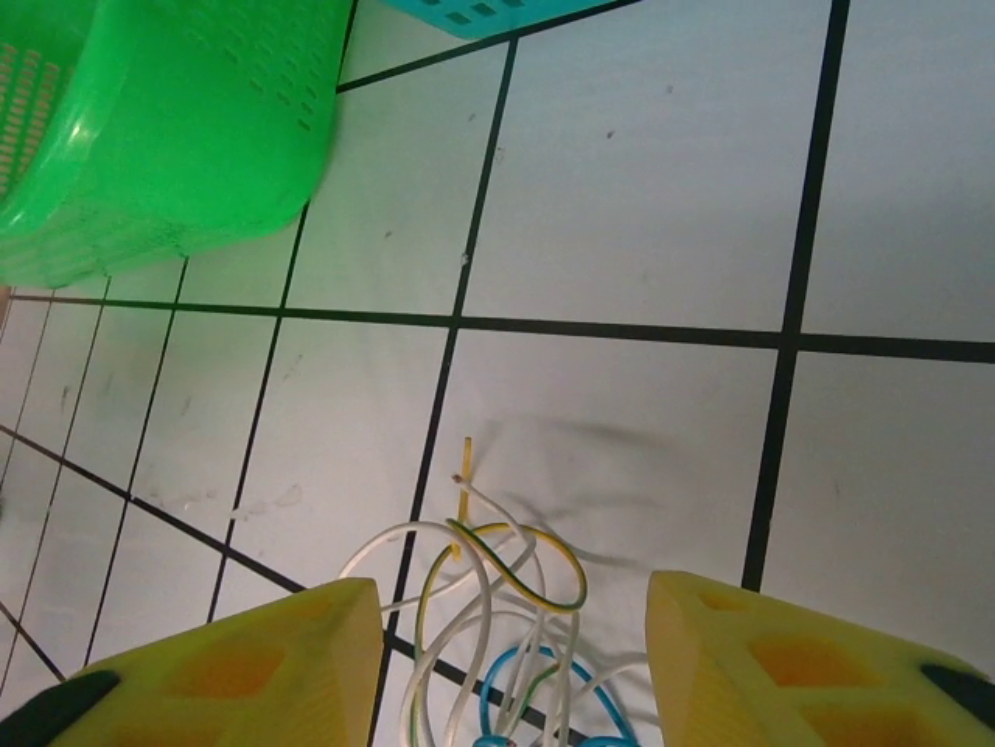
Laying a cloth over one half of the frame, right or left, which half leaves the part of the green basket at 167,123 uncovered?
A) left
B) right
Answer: B) right
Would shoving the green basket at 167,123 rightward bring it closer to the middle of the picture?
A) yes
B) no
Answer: A) yes
